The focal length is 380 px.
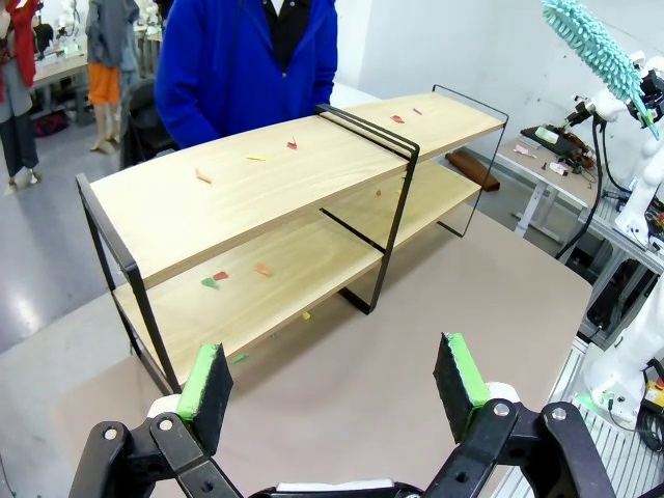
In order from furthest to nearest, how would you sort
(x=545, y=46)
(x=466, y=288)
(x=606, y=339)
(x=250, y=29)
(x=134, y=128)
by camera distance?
(x=545, y=46)
(x=606, y=339)
(x=134, y=128)
(x=466, y=288)
(x=250, y=29)

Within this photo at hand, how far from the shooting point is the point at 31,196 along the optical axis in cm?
214.5

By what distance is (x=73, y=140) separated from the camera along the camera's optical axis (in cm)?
281.0

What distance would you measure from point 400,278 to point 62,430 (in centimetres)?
74.5

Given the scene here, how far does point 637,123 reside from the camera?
2266 millimetres

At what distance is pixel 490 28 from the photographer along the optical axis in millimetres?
2772

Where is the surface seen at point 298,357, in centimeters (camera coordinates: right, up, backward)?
(-5.9, -18.3, -64.9)

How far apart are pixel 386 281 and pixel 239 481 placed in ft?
1.685

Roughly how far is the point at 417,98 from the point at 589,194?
1.403 metres

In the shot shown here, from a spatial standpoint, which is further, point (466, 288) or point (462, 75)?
point (462, 75)

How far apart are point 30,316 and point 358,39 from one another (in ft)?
8.583

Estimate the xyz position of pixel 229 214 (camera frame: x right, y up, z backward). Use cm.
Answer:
(-10.4, 4.1, -37.4)

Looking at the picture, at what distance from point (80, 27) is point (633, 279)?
5.075 metres

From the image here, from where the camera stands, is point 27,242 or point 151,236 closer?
point 151,236

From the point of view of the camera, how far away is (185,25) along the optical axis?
59.0 cm

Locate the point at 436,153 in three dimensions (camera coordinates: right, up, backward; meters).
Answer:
(0.169, 0.164, -0.577)

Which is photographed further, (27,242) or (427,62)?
(427,62)

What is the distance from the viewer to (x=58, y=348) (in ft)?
4.257

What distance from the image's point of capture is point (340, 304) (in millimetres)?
756

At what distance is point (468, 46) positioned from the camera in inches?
110.01

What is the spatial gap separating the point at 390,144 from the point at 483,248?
0.553 meters

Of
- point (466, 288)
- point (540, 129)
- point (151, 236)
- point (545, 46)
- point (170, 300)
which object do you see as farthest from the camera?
point (545, 46)

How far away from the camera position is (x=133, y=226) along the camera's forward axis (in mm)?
344
